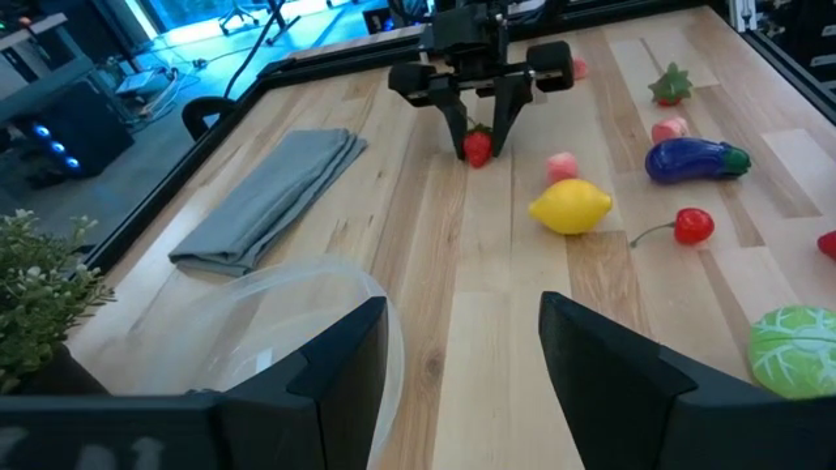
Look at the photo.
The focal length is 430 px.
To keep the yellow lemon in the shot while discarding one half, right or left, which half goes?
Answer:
left
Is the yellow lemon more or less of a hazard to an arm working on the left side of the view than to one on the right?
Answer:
less
